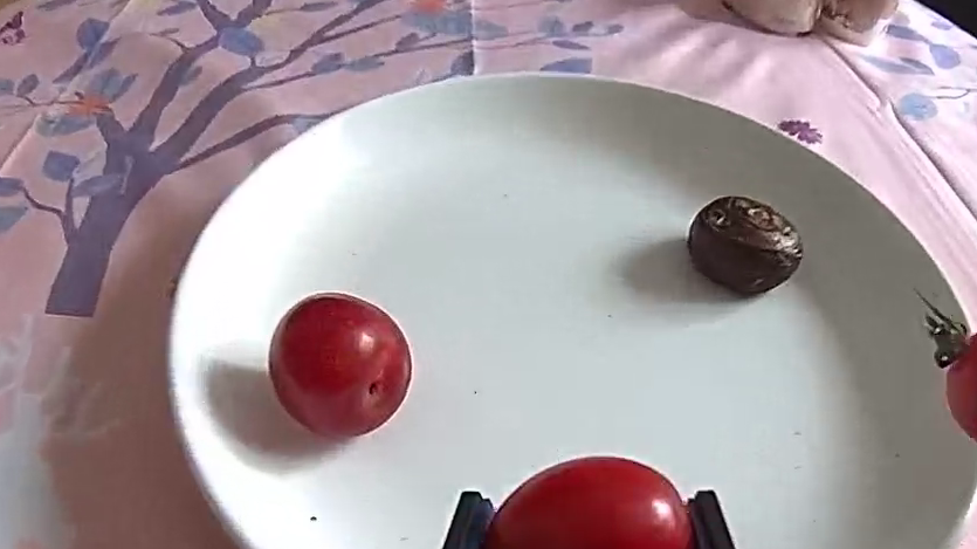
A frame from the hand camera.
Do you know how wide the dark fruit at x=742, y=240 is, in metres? 0.041 metres.
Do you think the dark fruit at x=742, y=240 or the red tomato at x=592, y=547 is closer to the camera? The red tomato.
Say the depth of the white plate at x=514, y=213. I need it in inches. 10.9 inches.
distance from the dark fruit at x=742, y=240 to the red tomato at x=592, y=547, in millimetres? 167 millimetres.
